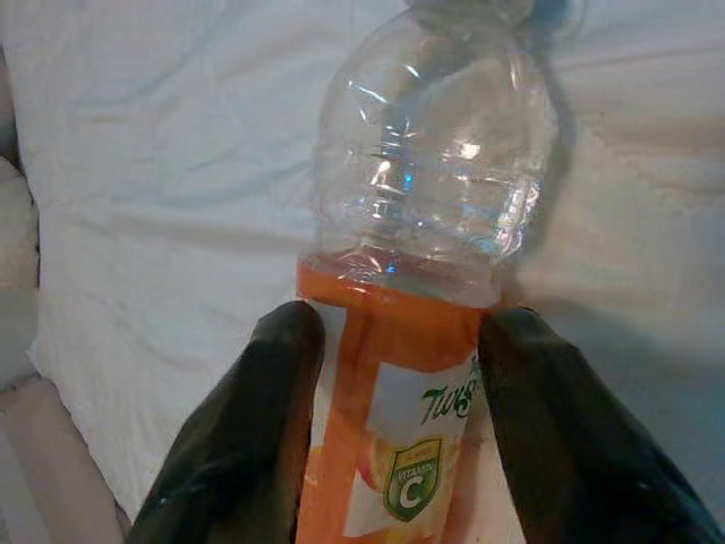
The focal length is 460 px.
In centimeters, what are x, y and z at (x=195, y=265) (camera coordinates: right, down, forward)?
(-9.7, -0.4, 26.2)

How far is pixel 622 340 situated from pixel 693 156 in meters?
0.039

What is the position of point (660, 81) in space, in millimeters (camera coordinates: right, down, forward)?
(58, -37, 90)

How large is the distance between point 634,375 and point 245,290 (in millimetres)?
167

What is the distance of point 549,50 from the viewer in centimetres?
10.2

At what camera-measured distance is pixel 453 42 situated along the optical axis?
0.105 m

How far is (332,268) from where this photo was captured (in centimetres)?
10.9

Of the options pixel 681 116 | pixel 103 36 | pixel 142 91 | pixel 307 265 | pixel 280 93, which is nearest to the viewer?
pixel 681 116

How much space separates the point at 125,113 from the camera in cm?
32.9

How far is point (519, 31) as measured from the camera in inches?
4.14

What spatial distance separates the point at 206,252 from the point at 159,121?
0.096m

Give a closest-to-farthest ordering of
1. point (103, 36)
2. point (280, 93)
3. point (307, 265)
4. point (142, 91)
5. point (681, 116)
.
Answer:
point (681, 116) → point (307, 265) → point (280, 93) → point (142, 91) → point (103, 36)

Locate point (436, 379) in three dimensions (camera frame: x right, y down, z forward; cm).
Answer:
(1.6, 2.4, 10.3)

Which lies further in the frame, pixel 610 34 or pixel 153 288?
pixel 153 288

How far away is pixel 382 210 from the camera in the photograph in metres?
0.116

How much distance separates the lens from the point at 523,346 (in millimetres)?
83

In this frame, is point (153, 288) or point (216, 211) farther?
point (153, 288)

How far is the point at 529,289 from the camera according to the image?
0.109 m

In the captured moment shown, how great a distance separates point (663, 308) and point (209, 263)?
0.696 ft

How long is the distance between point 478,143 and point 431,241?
25 mm

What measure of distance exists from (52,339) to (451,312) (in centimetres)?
78.3

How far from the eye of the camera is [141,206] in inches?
12.77
